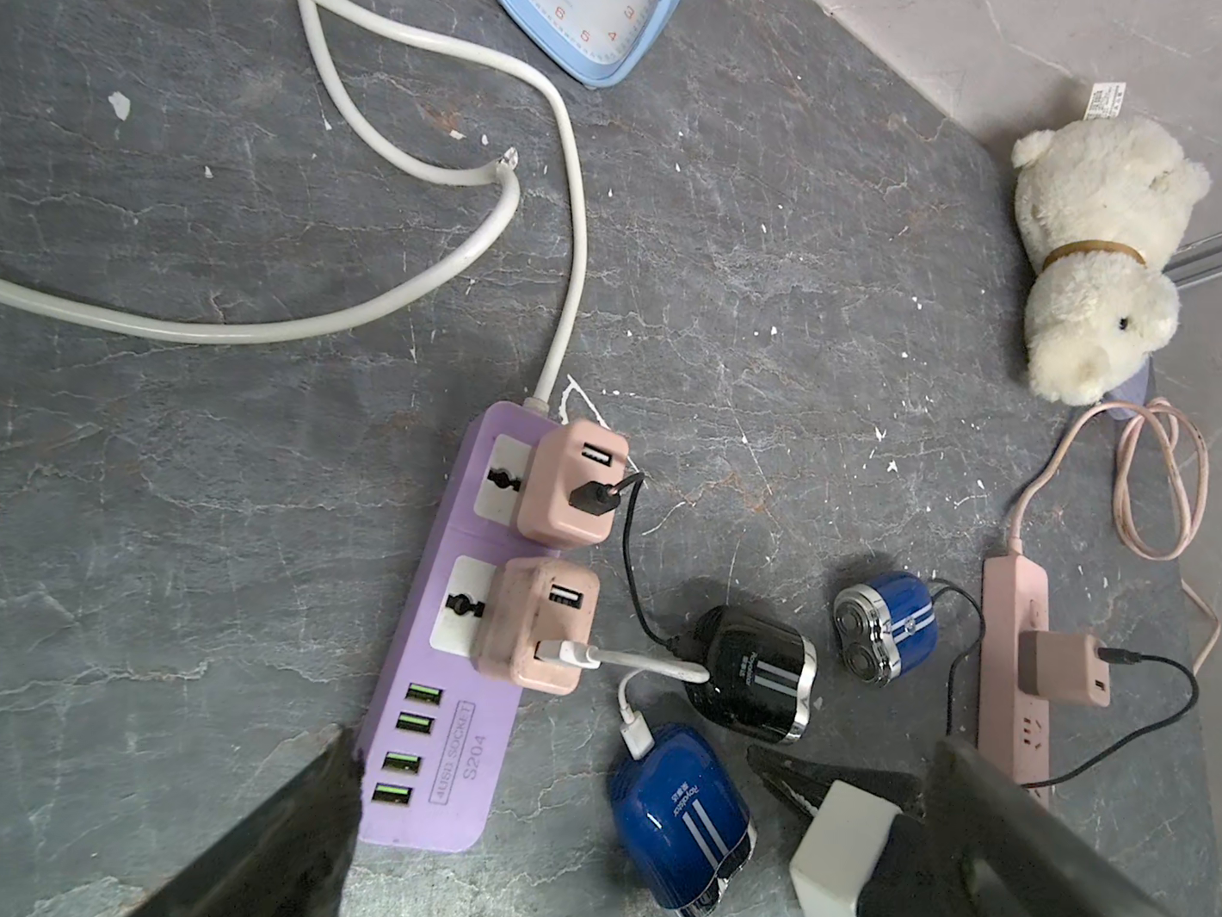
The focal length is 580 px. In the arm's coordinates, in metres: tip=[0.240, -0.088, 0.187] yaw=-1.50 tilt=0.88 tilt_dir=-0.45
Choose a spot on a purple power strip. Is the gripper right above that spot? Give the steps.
Purple power strip: pixel (444, 740)
Spot straight below the gripper: (445, 694)
Gap right in the picture ≈ 0.001 m
Gap up in the picture ≈ -0.015 m
Picture right, in the arm's axes = (cos(yaw), sin(yaw)) = (cos(-1.50), sin(-1.50)) = (0.071, -0.997)
Picture up, in the arm's axes = (-sin(yaw), cos(yaw)) = (0.997, 0.071)
Move = gap right · picture right + gap up · picture up = 0.001 · (0.071, -0.997) + (-0.015) · (0.997, 0.071) = (-0.015, -0.002) m
New position = tip + move = (0.240, -0.088) + (-0.015, -0.002) = (0.225, -0.090) m
Length of the move = √((-0.015)² + (-0.002)²) = 0.015 m
Lined up (within 0.02 m)? 0.015 < 0.02, so yes
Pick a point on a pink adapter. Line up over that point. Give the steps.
Pink adapter: pixel (530, 623)
Spot straight below the gripper: (445, 694)
Gap right in the picture ≈ 0.015 m
Gap up in the picture ≈ 0.024 m
Picture right, in the arm's axes = (cos(yaw), sin(yaw)) = (cos(-1.50), sin(-1.50)) = (0.071, -0.997)
Picture up, in the arm's axes = (-sin(yaw), cos(yaw)) = (0.997, 0.071)
Move = gap right · picture right + gap up · picture up = 0.015 · (0.071, -0.997) + 0.024 · (0.997, 0.071) = (0.025, -0.013) m
New position = tip + move = (0.240, -0.088) + (0.025, -0.013) = (0.265, -0.101) m
Length of the move = √(0.025² + (-0.013)²) = 0.028 m
Already lined up (within 0.02 m)? 0.028 ≥ 0.02, so no
